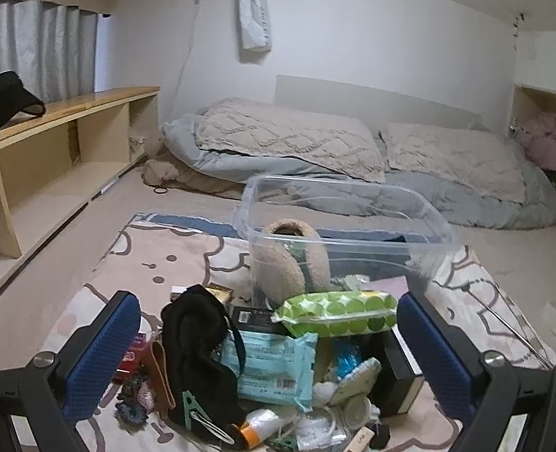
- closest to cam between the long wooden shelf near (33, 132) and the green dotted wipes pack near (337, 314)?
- The green dotted wipes pack
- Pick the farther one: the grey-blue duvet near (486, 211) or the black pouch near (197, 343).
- The grey-blue duvet
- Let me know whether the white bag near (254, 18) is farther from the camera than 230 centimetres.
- No
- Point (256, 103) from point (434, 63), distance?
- Approximately 94.0 centimetres
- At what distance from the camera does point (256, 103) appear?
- Approximately 118.9 centimetres
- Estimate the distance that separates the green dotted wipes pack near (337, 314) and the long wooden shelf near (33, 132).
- Approximately 71.6 centimetres
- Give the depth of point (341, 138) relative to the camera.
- Approximately 104.9 centimetres
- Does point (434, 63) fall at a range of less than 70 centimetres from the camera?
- No
